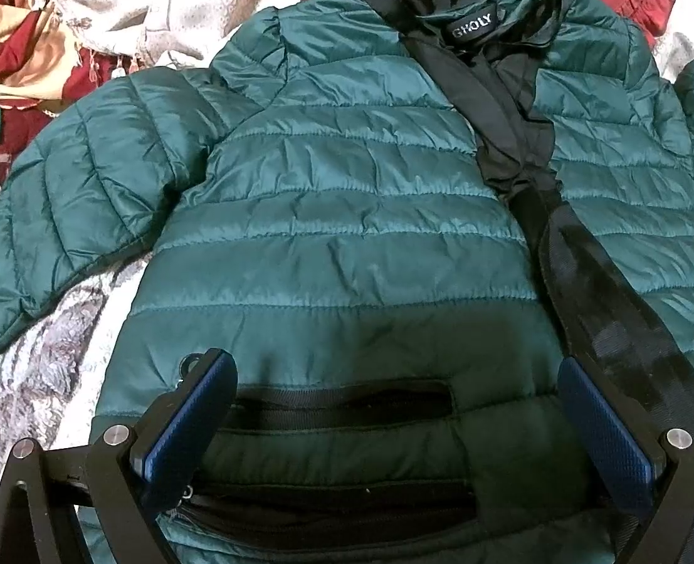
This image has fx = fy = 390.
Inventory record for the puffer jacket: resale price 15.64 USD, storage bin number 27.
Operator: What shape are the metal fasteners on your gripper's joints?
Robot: They look round, like flat discs.
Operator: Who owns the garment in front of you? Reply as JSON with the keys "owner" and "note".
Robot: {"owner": null, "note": "The photo doesn't show who owns it, so I can't tell."}
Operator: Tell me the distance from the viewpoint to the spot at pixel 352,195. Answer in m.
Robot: 0.213 m.
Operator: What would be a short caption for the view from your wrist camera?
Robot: Quilted green jacket laid out flat
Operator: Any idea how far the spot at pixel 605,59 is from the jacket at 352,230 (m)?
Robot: 0.308 m.
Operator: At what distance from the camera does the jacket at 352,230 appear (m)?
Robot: 0.198 m.
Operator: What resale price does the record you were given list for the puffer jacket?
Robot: 15.64 USD
